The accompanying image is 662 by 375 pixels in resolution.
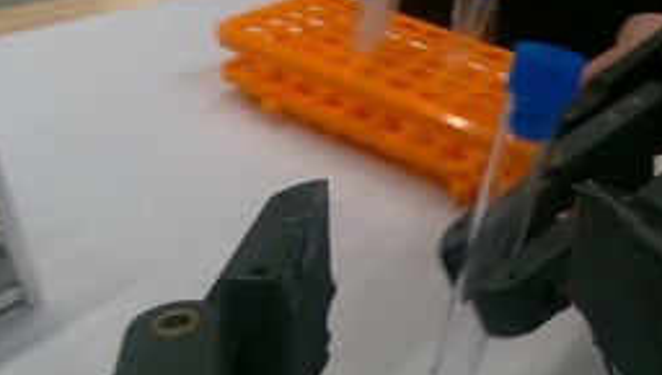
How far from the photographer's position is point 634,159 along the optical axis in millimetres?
174

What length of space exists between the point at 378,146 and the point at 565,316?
14.6 cm

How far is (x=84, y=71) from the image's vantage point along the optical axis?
41.2cm

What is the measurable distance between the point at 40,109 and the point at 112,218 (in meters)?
0.12

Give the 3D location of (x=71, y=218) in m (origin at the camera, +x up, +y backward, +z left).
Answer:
(-0.016, -0.288, 0.125)

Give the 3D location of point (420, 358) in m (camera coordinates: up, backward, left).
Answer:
(-0.072, -0.231, -0.038)

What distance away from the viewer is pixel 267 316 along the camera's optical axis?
7.6cm

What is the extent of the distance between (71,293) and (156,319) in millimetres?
198

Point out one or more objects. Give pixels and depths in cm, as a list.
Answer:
- tube (490, 231): 14.1 cm

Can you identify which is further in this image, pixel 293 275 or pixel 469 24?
pixel 469 24

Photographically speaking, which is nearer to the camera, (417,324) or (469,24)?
(417,324)

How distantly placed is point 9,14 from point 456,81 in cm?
41.2

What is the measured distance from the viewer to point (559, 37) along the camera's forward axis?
105.6 cm

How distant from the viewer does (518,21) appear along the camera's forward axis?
1.10 metres

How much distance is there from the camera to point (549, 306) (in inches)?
5.63

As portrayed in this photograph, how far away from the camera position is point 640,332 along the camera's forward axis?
7.3 centimetres

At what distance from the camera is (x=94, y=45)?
0.45 meters
